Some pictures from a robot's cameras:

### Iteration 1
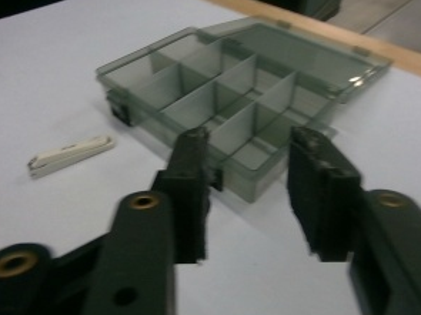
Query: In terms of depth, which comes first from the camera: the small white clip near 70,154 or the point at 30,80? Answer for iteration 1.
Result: The small white clip near 70,154.
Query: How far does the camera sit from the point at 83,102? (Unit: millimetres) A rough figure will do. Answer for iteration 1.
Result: 338 mm.

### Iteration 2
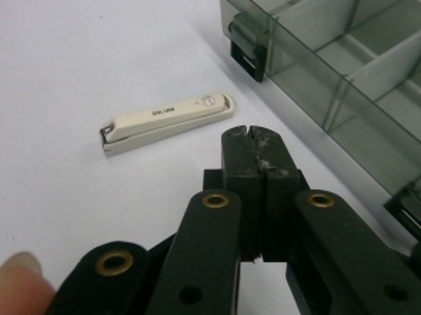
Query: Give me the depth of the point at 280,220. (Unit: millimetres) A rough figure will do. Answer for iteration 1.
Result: 229 mm.
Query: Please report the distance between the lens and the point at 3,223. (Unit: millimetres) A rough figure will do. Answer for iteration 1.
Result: 238 mm.

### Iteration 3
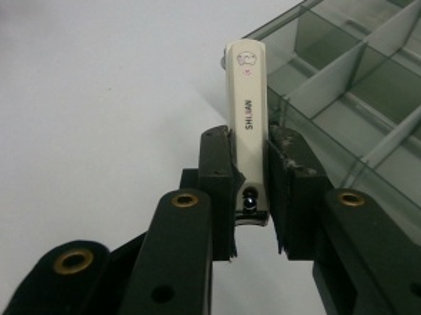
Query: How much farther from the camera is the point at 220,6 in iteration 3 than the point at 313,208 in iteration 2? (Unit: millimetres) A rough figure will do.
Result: 195 mm.
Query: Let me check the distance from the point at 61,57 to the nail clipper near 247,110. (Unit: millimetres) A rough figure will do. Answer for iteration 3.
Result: 212 mm.
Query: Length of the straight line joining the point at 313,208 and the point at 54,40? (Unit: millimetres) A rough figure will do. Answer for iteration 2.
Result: 212 mm.
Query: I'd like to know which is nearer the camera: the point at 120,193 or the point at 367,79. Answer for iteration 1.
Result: The point at 120,193.
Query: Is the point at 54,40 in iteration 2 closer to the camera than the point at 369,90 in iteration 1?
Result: Yes.
